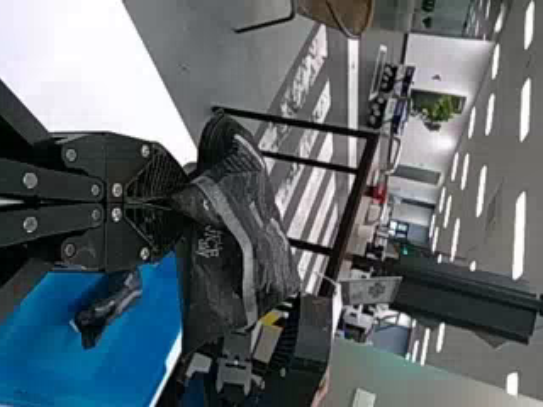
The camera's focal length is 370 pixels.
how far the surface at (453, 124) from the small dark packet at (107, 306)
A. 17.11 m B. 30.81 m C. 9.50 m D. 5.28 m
C
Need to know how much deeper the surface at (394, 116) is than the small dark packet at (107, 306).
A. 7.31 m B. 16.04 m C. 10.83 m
A
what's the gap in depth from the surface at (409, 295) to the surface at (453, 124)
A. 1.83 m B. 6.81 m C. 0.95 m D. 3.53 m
B
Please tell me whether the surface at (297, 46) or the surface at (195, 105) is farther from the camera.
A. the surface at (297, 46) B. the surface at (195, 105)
A
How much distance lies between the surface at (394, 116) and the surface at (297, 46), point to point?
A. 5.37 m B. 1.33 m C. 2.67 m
A
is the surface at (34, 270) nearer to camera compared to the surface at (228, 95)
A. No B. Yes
B
